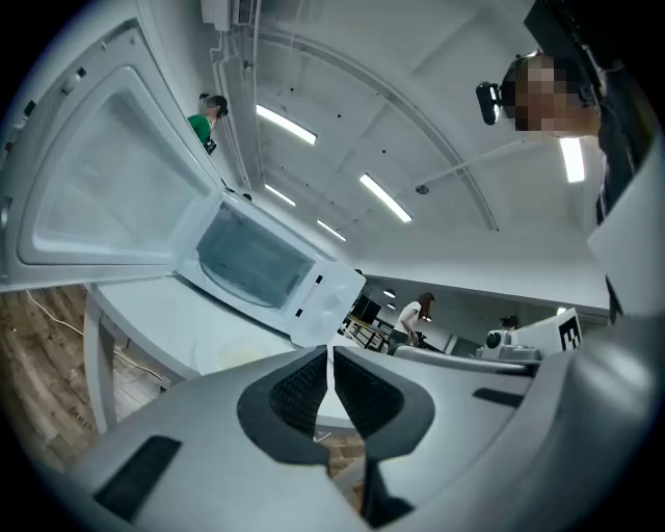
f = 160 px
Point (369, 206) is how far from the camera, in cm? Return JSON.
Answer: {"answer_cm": 420.4}
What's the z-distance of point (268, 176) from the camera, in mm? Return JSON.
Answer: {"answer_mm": 5241}
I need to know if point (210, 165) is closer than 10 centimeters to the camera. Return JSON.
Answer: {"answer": false}
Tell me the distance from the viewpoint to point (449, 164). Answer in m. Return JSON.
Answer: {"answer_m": 1.828}
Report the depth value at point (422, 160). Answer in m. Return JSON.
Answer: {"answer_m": 2.210}
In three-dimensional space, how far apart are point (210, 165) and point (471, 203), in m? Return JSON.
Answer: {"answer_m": 3.556}
